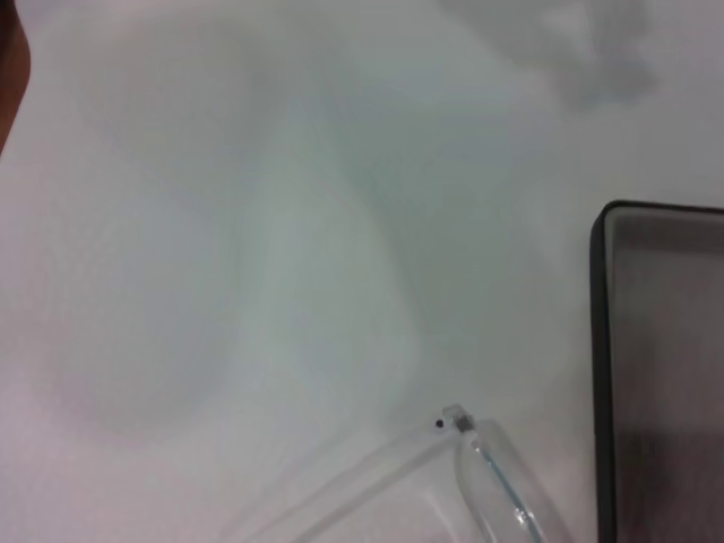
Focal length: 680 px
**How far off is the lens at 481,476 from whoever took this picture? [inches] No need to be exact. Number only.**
8

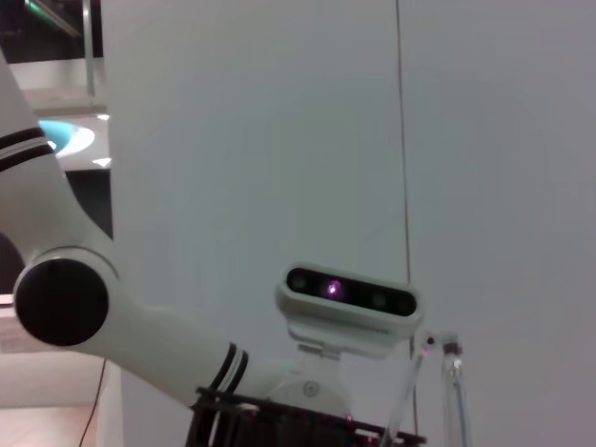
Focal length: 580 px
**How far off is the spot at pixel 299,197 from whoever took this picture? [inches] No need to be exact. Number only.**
32

